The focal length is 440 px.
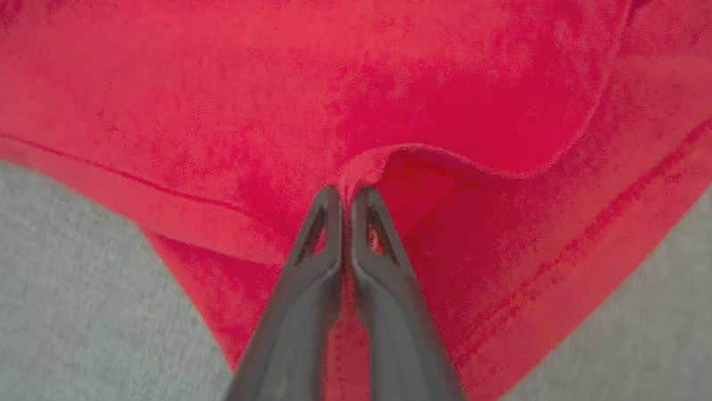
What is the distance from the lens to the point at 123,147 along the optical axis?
0.145 m

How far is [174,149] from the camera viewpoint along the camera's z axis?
5.67 inches

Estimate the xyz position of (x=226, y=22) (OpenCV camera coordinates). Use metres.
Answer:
(-0.045, -0.061, 0.145)

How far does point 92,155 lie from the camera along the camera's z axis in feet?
0.476

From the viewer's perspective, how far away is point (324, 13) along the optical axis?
0.468ft

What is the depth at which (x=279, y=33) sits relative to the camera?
0.471ft

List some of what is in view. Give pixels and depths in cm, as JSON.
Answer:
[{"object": "garment", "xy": [328, 11], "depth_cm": 14.3}]

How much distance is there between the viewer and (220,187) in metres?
0.142

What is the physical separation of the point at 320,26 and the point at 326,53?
10mm

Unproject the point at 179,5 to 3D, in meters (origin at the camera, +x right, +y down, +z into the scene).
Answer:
(-0.062, -0.067, 0.146)

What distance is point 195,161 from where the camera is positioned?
0.144 meters

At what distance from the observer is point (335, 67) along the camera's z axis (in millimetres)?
139
